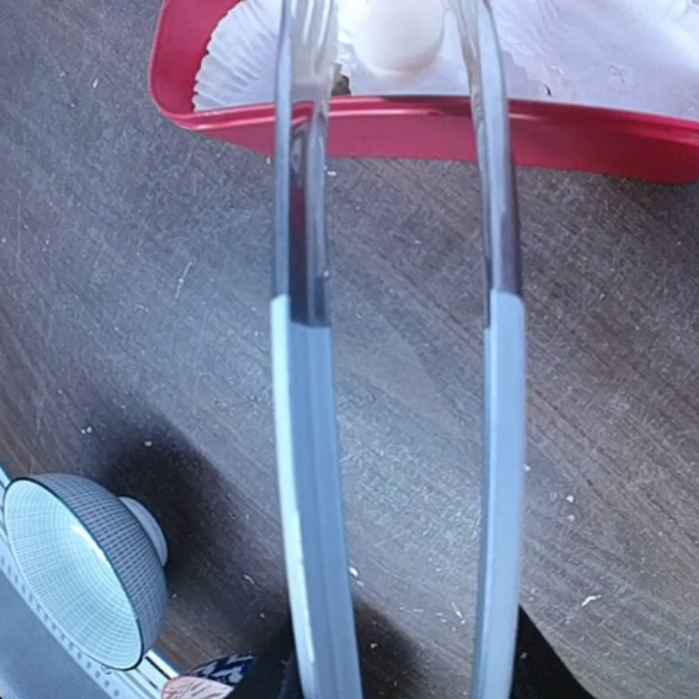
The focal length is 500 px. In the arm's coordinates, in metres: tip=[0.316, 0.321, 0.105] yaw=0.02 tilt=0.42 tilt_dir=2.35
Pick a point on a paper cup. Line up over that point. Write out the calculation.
Paper cup: pixel (239, 66)
Where the gripper would land: (477, 466)
Offset right in the picture ~ -0.082 m
Offset up in the picture ~ 0.154 m
Picture right, in the arm's axes = (cos(yaw), sin(yaw)) = (cos(0.02), sin(0.02)) = (1.000, 0.020)
Picture up, in the arm's axes = (-sin(yaw), cos(yaw)) = (-0.020, 1.000)
Move = offset right * picture right + offset up * picture up = -0.082 * (1.000, 0.020) + 0.154 * (-0.020, 1.000) = (-0.085, 0.152) m
Goal = tip + move = (0.316, 0.321) + (-0.085, 0.152) = (0.231, 0.473) m
Length of the move = sqrt((-0.085)**2 + 0.152**2) = 0.174 m
Already lined up (within 0.02 m)? 0.174 >= 0.02, so no
